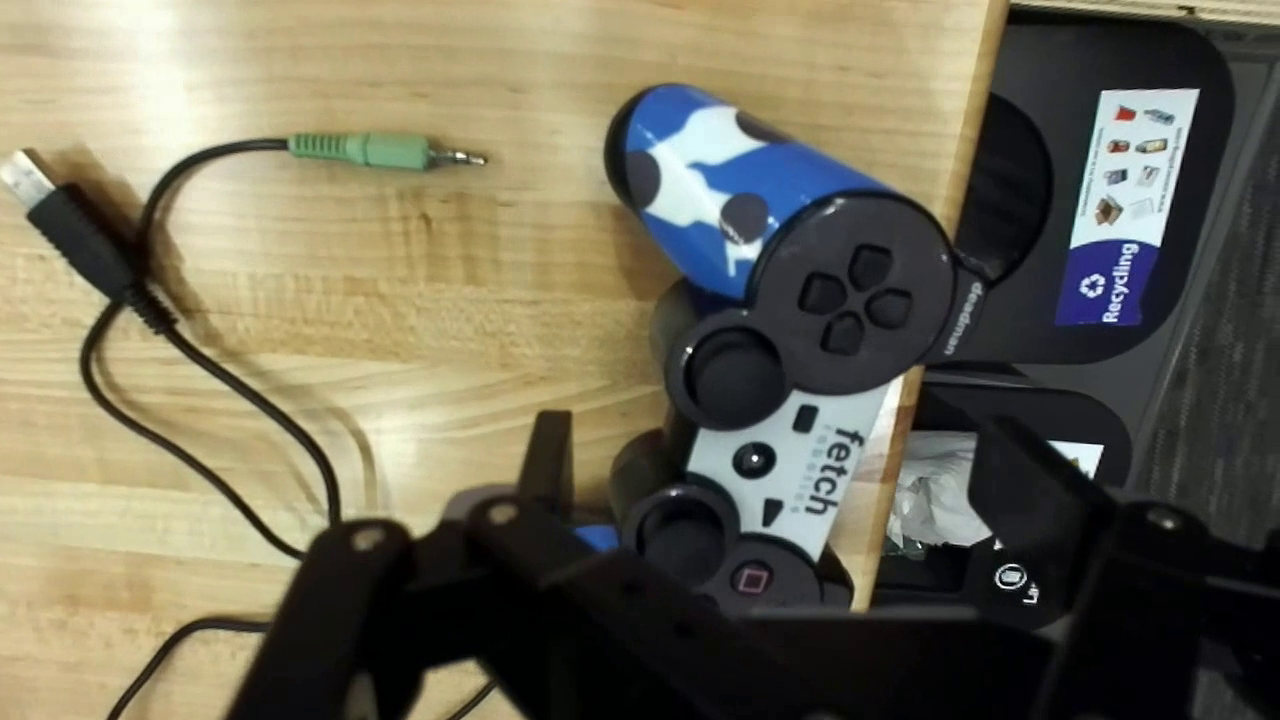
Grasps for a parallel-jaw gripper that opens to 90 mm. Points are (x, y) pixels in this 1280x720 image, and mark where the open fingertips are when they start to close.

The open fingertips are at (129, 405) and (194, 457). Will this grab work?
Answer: No

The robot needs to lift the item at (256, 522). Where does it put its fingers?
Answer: [[207, 496], [265, 435]]

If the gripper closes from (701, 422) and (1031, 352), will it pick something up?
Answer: No

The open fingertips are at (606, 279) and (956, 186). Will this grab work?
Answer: Yes

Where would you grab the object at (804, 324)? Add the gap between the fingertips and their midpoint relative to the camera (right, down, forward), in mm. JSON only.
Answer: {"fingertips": [[601, 318], [929, 136]], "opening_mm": 87, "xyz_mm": [27, -30, 175]}

